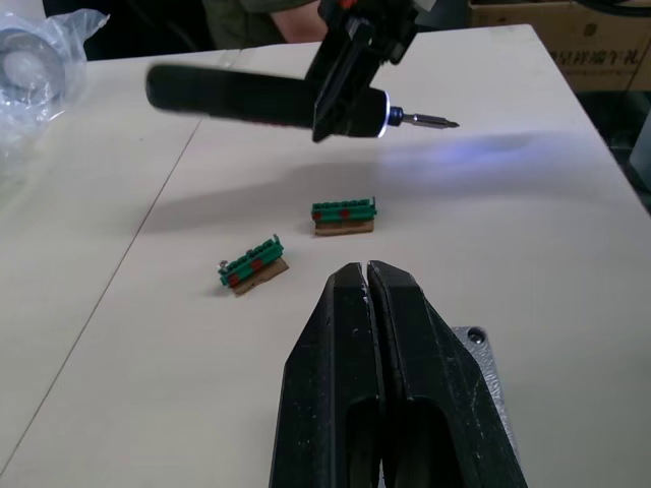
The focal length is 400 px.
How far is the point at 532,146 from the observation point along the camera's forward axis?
0.355 metres

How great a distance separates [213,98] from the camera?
27.8 cm

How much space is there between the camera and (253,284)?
0.285 m

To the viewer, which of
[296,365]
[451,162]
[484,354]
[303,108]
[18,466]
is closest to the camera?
[296,365]

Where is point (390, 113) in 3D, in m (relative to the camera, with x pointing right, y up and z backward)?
(0.050, 0.102, -0.315)

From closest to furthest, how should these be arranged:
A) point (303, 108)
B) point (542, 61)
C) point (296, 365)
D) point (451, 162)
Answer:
point (296, 365) < point (303, 108) < point (451, 162) < point (542, 61)

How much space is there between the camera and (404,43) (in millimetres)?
259

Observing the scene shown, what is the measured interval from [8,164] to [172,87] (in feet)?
0.873

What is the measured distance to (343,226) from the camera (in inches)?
12.17

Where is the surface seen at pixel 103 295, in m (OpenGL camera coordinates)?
(-0.168, -0.040, -0.299)

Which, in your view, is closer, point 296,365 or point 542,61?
point 296,365

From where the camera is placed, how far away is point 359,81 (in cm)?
27.0

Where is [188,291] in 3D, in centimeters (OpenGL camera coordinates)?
(-10.0, -3.5, -29.0)

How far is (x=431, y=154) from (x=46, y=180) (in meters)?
0.395

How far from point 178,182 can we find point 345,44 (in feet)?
0.689

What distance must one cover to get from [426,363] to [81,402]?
258mm

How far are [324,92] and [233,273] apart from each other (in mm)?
143

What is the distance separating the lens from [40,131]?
1.510ft

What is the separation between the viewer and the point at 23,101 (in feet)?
1.556

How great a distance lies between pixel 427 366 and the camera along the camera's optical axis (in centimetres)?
6.1

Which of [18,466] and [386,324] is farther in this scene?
[18,466]

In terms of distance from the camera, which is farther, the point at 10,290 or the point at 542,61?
the point at 542,61

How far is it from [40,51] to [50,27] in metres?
0.041
